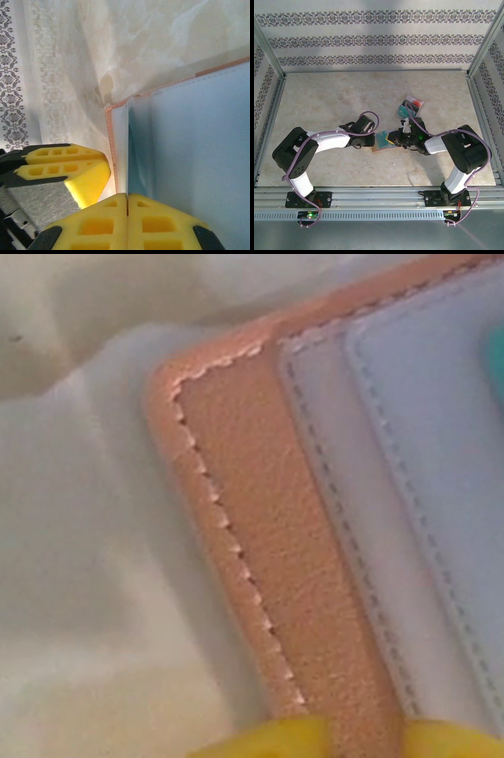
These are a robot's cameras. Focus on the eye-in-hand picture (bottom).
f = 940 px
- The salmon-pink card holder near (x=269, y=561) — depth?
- 99 mm.
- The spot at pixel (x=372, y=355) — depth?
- 96 mm.
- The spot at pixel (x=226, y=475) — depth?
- 97 mm.
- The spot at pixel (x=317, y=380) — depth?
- 96 mm.
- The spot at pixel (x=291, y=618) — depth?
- 100 mm.
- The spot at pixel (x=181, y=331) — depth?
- 95 mm.
